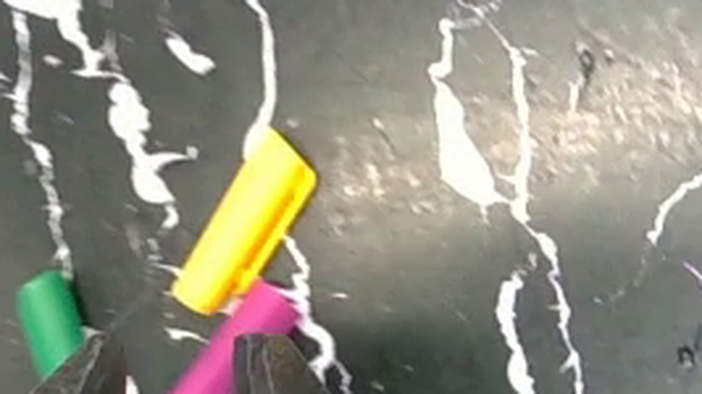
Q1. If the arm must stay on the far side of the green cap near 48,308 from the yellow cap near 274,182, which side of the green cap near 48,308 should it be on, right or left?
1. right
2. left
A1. 2.

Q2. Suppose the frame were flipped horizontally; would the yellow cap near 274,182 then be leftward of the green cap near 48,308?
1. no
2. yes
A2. 2.

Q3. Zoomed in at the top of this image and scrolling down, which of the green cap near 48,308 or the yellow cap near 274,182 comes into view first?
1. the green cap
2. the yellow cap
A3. 2.

